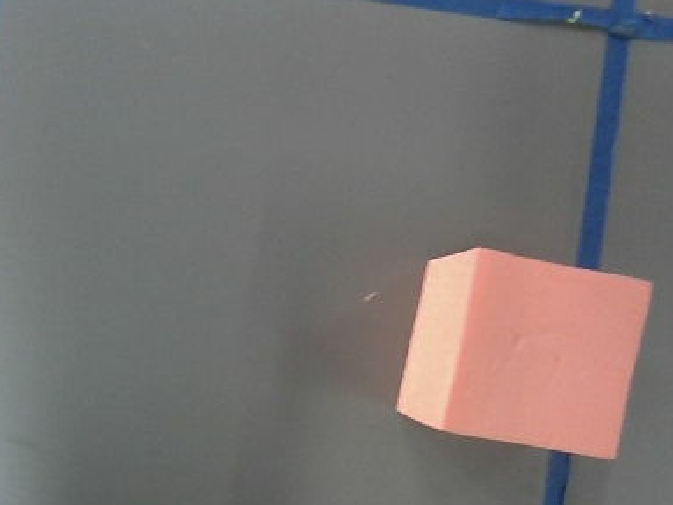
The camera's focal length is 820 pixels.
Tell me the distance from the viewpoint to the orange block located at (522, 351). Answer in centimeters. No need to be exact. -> around 27 centimeters
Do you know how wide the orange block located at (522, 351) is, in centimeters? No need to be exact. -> around 8 centimeters
